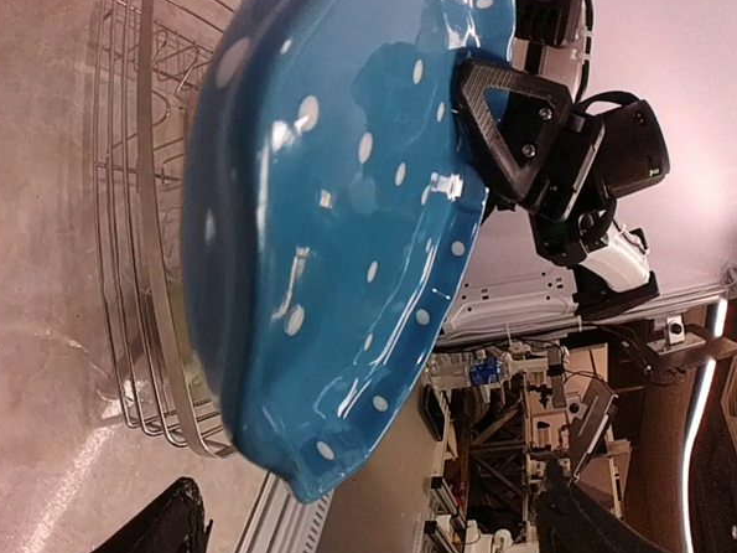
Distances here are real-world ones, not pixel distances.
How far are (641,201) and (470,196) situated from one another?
0.63 m

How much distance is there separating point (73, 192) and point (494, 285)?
671mm

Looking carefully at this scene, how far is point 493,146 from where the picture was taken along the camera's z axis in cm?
18.5

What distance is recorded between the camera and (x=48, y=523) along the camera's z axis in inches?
7.85

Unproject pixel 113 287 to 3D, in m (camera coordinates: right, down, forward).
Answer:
(-0.198, 0.008, 0.301)

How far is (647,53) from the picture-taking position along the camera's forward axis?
1.711 feet

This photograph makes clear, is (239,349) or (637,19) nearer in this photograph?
(239,349)

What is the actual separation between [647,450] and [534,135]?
5.08m

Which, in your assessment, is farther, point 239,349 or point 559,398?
point 559,398

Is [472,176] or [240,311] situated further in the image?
[472,176]

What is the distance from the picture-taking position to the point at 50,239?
0.25m

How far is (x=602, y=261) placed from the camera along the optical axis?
420 millimetres

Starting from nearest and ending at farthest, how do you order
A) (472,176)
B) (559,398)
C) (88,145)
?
(472,176)
(88,145)
(559,398)

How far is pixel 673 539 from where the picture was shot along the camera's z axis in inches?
122.86

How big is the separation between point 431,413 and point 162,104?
0.83 m

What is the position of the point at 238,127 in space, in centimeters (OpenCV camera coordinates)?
(-2.0, -2.3, 6.3)

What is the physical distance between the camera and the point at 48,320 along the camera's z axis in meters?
0.24

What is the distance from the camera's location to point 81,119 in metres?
0.28

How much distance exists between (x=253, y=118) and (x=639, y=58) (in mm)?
712

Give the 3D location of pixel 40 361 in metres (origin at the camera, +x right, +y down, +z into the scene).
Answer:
(-0.217, 0.055, 0.229)

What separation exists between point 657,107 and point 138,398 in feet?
2.59

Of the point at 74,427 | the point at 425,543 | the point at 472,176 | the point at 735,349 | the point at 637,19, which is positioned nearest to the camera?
the point at 472,176

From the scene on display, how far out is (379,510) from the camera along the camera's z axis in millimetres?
637
